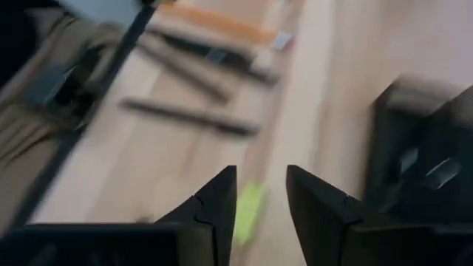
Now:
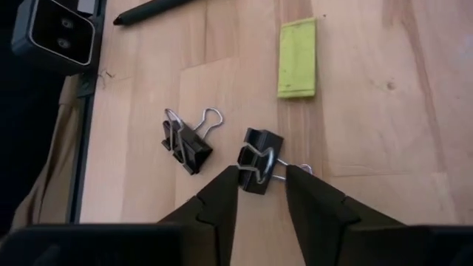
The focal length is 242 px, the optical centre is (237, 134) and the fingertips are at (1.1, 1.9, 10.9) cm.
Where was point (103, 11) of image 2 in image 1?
[108, 83]
